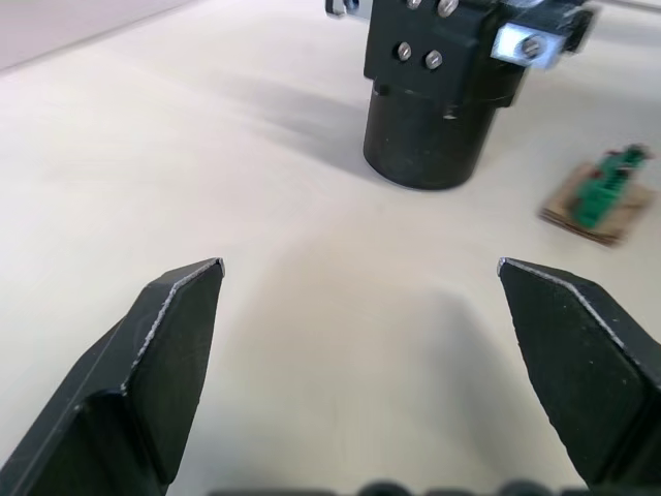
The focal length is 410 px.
* **the spot at 280,256 minus the spot at 257,355 depth (mm):** 27
* **camera depth of the spot at 585,183 (mm):** 156
* **the spot at 167,315 camera distance (mm):** 69
* **the spot at 436,333 depth (mm):** 112
* **the spot at 577,254 range from camera (mm):** 141
* **distance camera to the spot at 375,395 (mm):** 99
* **distance the spot at 585,183 to the spot at 577,254 (mm):** 33
